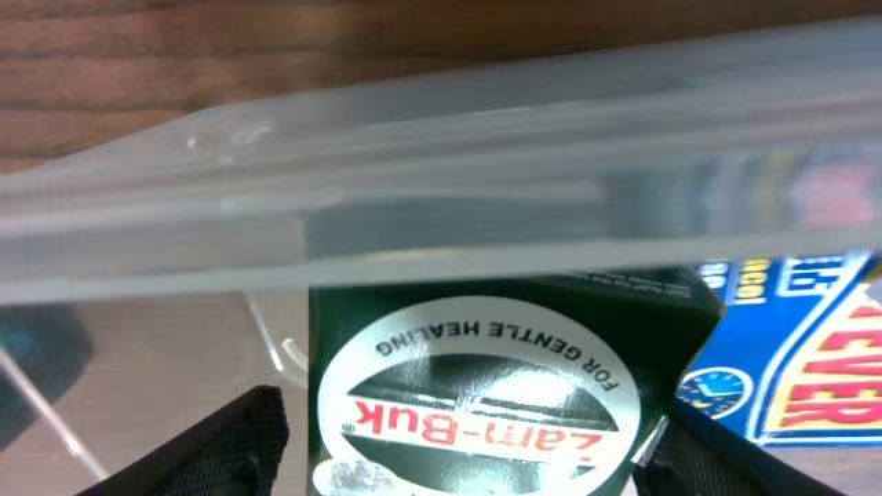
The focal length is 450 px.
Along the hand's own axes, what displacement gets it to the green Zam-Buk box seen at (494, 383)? 9 millimeters right, 20 millimeters up and 14 millimeters back
